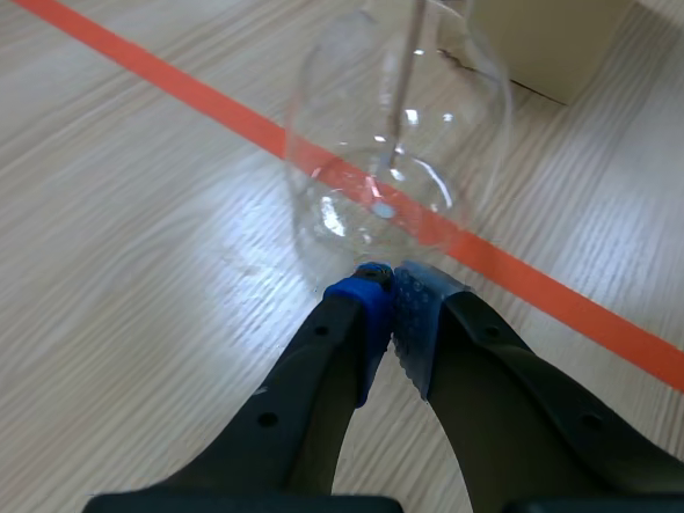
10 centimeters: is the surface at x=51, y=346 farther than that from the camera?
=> Yes
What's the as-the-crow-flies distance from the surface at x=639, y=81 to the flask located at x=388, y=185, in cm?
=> About 21.0 centimeters
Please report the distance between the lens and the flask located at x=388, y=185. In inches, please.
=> About 9.5 inches
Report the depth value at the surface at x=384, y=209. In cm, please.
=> About 23.1 centimeters
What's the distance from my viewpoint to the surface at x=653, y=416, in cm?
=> About 18.1 centimeters
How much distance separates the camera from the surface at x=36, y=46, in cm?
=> About 28.9 centimeters
